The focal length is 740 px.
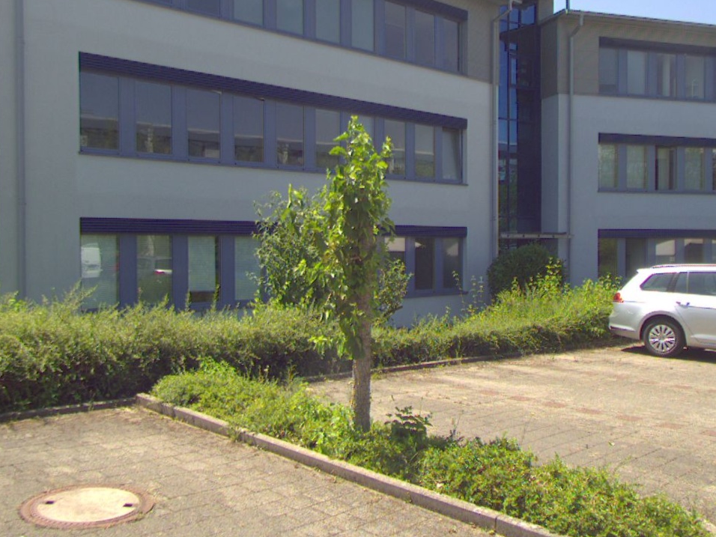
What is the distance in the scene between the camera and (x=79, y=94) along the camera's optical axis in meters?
14.8

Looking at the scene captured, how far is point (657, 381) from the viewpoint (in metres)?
9.42

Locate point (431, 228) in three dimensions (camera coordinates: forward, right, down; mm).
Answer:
(21819, 2123, -1130)

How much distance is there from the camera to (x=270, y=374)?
847 cm

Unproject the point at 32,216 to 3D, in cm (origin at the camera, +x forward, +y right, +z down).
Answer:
(1401, -625, -98)

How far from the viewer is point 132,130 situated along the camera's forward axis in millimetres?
15516

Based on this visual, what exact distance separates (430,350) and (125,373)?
4.66 metres

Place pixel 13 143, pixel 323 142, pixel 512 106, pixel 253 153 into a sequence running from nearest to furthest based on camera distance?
pixel 13 143
pixel 253 153
pixel 323 142
pixel 512 106

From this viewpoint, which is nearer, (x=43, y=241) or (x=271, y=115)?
(x=43, y=241)

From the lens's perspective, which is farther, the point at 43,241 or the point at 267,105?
the point at 267,105

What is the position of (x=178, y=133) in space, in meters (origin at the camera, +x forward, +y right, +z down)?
(16.29, -3.99, -2.88)

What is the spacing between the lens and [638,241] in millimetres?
27704

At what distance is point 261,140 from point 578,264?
1282cm

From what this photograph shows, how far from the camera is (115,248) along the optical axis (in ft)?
50.6

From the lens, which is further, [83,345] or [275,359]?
[275,359]

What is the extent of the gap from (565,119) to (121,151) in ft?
51.6

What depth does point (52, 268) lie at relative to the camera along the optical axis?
14303 mm

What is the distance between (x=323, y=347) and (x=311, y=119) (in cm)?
1420

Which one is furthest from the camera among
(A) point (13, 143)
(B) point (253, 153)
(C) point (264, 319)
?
(B) point (253, 153)

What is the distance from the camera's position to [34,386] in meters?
6.59

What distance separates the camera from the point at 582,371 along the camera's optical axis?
395 inches

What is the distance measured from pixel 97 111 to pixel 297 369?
879 cm

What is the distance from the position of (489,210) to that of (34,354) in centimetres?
1861
